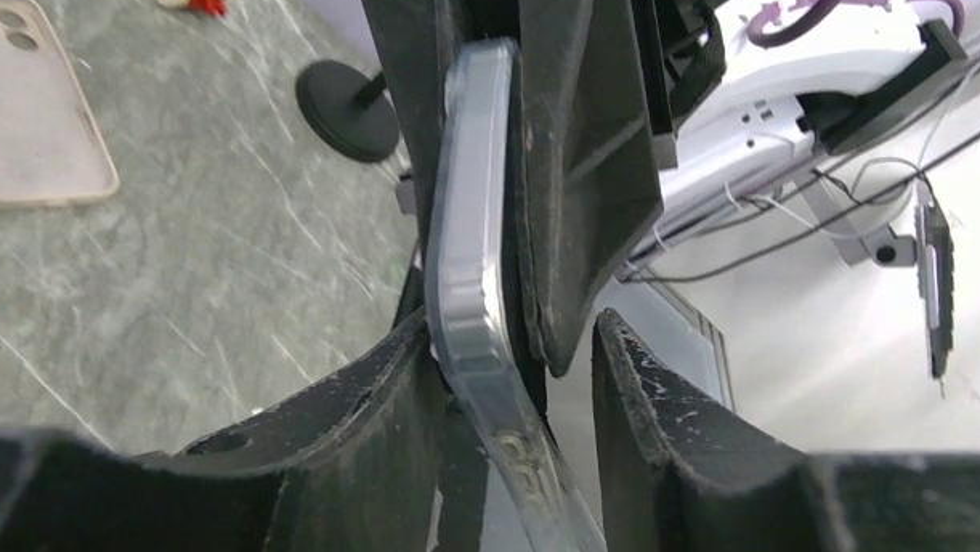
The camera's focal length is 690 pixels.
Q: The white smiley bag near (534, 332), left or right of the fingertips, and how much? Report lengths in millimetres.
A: White smiley bag not visible
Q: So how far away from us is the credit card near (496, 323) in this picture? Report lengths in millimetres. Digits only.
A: No credit card in view
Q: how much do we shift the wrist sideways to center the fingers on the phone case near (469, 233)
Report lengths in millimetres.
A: left: 6
